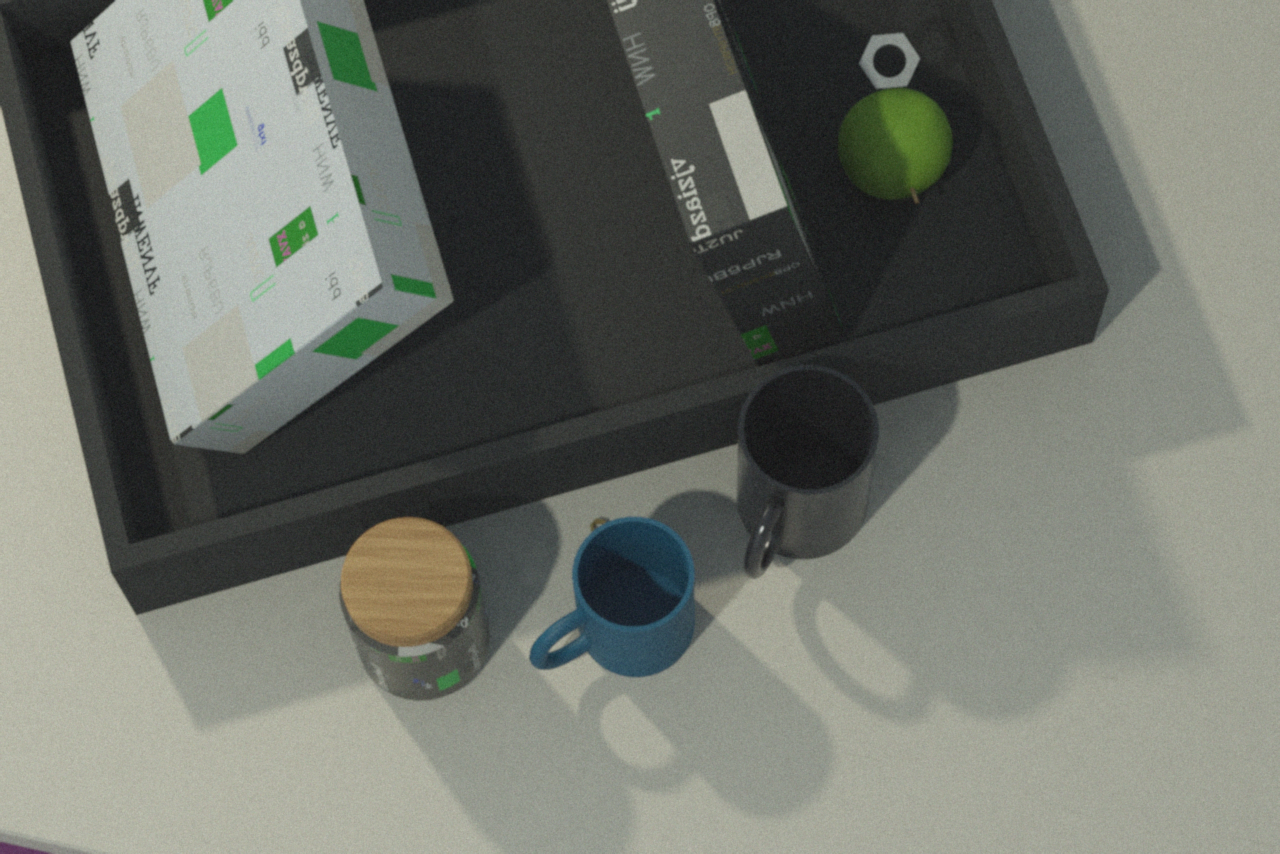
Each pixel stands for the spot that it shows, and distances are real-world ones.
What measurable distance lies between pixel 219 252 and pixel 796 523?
1.222 ft

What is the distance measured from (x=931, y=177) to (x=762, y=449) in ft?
0.652

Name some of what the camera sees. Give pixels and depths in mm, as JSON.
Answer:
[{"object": "box", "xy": [257, 203], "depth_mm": 1593}, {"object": "nut", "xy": [889, 41], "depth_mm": 1675}]

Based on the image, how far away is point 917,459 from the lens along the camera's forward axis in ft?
5.425

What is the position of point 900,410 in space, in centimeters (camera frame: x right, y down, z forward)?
(15.8, -1.0, 166.6)

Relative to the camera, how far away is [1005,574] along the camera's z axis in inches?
63.93

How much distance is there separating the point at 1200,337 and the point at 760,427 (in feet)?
0.936

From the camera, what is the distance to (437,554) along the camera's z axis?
4.989 feet

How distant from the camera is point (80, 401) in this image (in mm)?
1598

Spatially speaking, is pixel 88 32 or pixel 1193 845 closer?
pixel 1193 845

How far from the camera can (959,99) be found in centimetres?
174.5

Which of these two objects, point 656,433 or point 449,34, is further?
point 449,34

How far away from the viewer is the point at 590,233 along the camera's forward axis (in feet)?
5.623

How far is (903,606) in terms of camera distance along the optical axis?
1618mm

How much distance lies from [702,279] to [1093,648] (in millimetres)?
330

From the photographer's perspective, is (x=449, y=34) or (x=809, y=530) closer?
(x=809, y=530)

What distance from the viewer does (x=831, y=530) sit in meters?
1.593

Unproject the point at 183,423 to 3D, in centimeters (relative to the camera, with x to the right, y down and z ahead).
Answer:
(-26.8, -0.2, 161.4)
